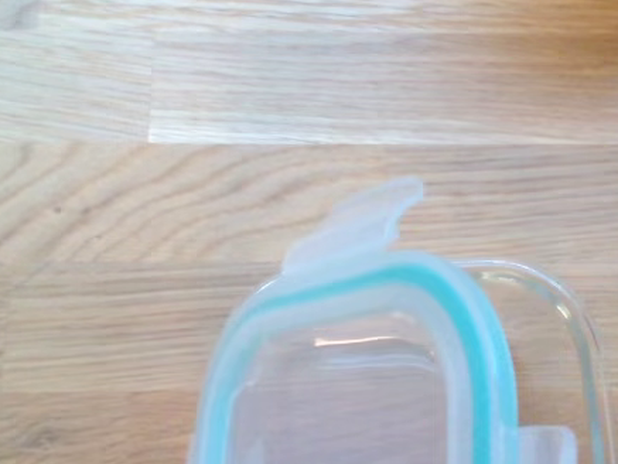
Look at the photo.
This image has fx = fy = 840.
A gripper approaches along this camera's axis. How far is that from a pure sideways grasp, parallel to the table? 76 degrees
